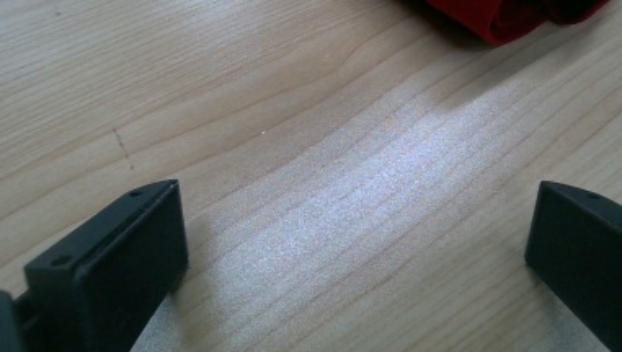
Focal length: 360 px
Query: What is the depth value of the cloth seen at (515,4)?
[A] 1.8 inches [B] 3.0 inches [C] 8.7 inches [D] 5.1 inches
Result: [D]
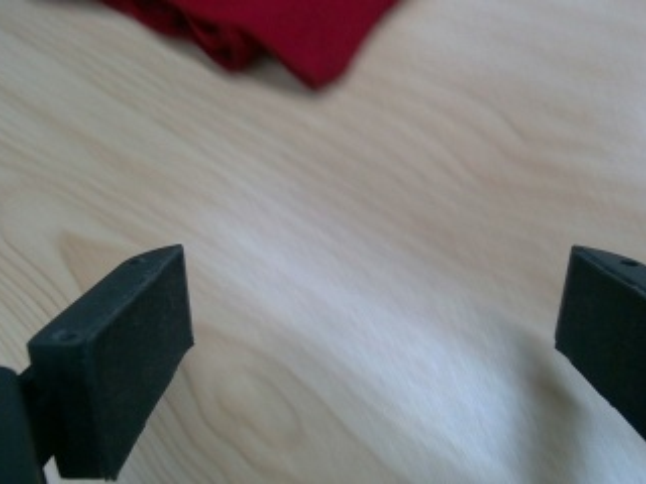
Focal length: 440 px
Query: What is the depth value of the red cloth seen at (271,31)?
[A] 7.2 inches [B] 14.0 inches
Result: [A]
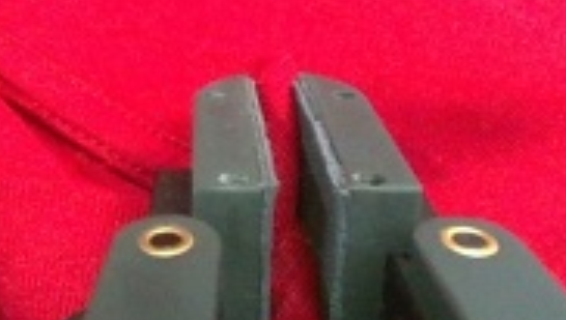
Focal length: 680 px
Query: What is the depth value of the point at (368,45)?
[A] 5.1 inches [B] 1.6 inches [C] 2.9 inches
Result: [A]
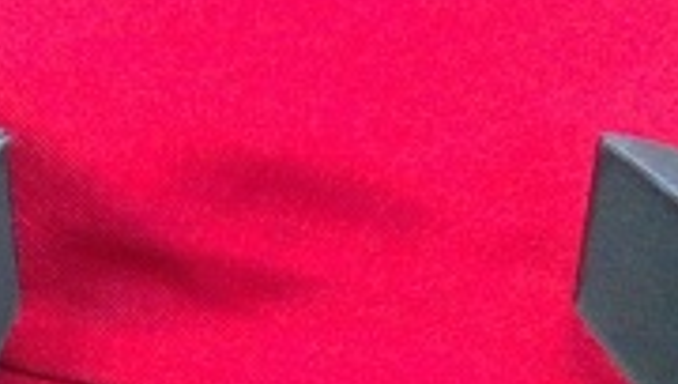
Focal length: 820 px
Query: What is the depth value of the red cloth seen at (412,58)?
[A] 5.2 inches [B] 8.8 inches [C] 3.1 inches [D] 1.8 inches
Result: [A]
